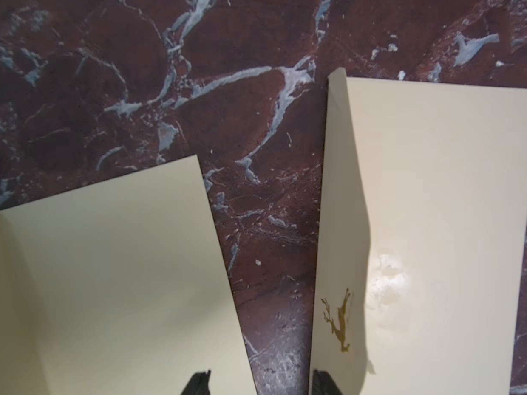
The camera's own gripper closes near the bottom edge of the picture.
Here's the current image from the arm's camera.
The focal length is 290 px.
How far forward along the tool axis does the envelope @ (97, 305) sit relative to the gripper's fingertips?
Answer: roughly 57 millimeters
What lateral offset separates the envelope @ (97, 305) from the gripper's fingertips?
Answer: 88 millimeters left
